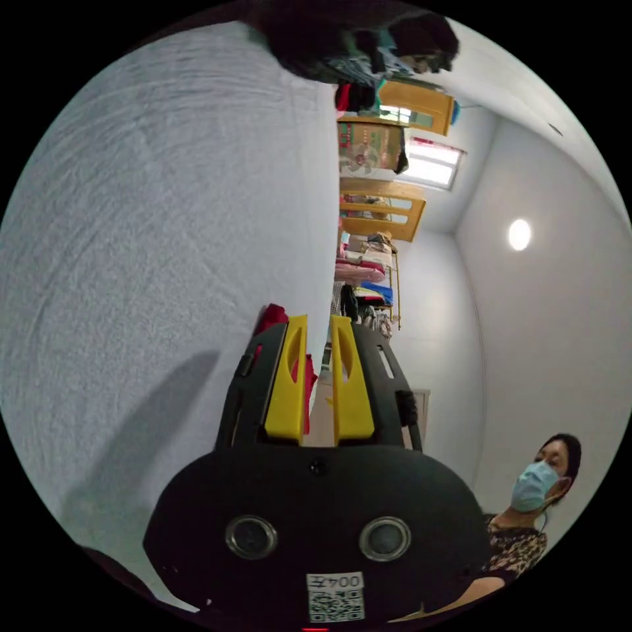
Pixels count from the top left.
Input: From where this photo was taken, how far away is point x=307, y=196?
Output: Approximately 0.315 m.
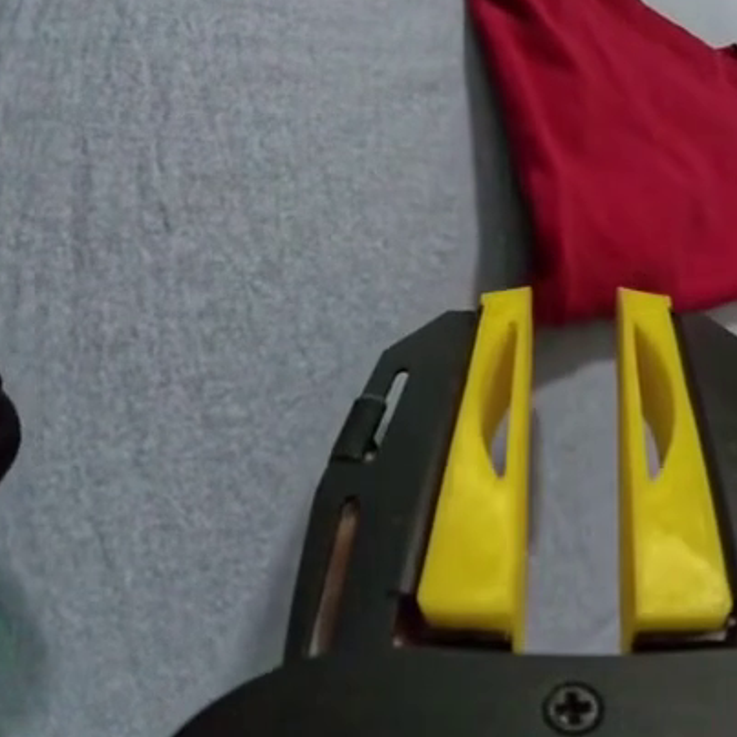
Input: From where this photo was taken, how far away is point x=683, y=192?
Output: Approximately 0.219 m.
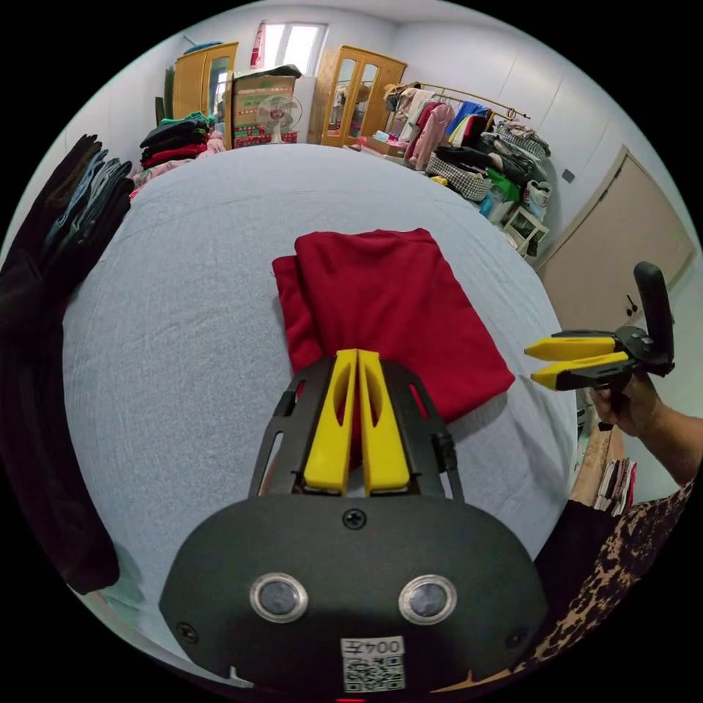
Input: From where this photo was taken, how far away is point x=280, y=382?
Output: Approximately 0.159 m.
